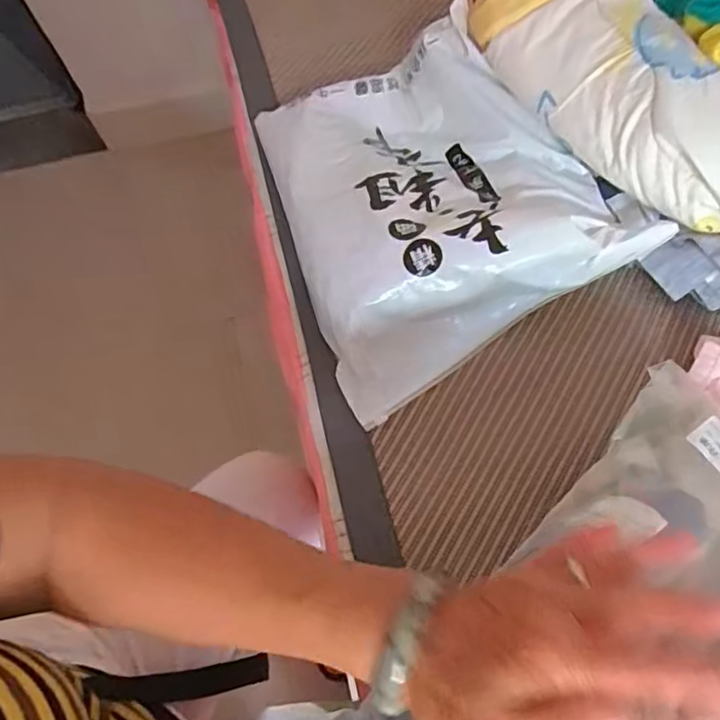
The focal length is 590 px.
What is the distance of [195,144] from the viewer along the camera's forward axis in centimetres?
160.4

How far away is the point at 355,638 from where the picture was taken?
10.59 inches

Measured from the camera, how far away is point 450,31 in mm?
641

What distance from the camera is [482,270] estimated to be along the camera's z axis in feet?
1.747

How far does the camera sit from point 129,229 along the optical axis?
5.872 ft

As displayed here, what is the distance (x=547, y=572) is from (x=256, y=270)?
1625mm

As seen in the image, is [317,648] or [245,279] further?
[245,279]

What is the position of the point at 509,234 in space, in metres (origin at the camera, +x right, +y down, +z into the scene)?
(0.137, -0.111, 0.525)

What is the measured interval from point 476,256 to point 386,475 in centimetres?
21.2

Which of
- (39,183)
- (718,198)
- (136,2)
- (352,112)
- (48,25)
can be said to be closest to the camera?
(718,198)

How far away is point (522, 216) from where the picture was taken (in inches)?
21.02

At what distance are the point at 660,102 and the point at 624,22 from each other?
3.10 inches

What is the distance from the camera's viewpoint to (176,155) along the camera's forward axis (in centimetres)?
163.4

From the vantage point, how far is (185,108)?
60.34 inches

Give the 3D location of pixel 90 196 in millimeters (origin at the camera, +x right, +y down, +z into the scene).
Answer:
(-687, -420, 1720)

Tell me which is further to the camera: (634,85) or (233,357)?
(233,357)

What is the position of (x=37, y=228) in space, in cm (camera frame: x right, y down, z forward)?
(-83.9, -34.1, 176.4)

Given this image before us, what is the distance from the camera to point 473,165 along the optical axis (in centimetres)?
63.7

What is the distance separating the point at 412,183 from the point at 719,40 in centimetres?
29.8

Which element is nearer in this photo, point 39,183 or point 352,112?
point 352,112

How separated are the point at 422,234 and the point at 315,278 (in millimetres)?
125

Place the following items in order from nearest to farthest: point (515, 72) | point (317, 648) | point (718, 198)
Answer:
1. point (317, 648)
2. point (718, 198)
3. point (515, 72)

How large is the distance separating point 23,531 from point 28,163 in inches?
64.16
